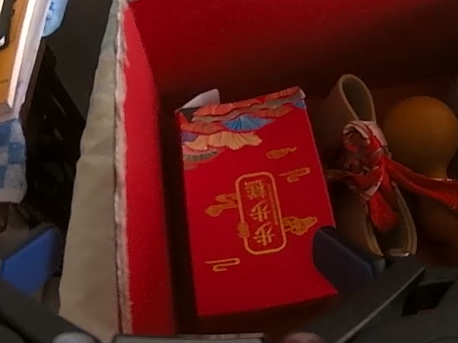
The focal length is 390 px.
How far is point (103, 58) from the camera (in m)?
0.37
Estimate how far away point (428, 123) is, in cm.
21.8
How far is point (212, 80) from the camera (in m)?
0.27
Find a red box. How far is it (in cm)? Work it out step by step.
Pixel: (256, 191)
Edges: (186, 209), (327, 194)
Apparent span = √((327 − 186)² + (209 − 194)²) = 142 px
Physical span ≈ 8.0 cm
Depth = focal length × physical span / apparent span = 390 × 8.0 / 142 = 22.0 cm
